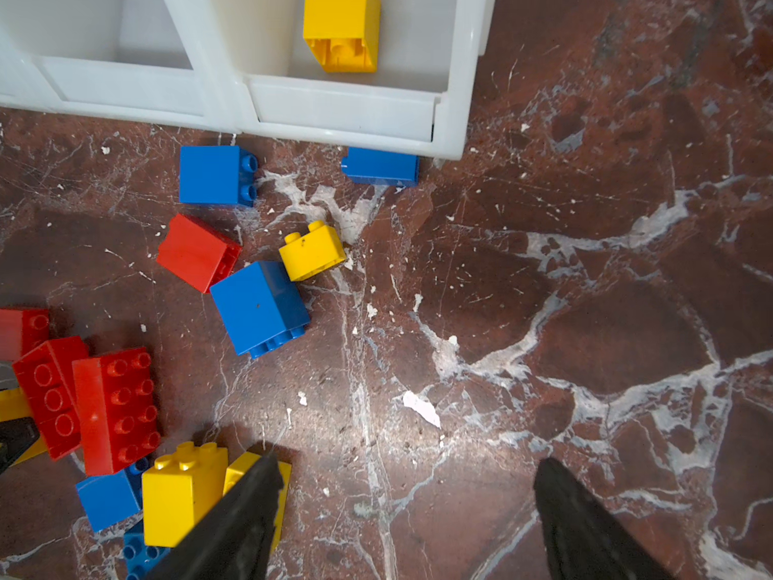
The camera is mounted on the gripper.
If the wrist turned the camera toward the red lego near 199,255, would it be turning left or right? left
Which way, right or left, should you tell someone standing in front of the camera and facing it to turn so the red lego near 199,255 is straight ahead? right
